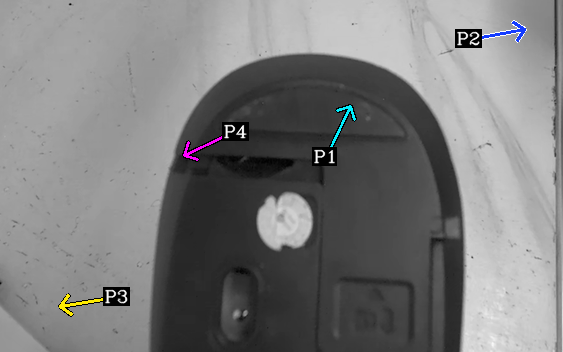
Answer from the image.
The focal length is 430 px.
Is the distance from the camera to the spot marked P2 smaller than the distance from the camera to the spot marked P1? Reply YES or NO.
NO.
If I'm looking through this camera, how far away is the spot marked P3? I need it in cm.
25.4
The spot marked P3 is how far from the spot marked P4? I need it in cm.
20.9
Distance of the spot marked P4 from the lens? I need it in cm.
8.7
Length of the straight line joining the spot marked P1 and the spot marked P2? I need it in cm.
33.2
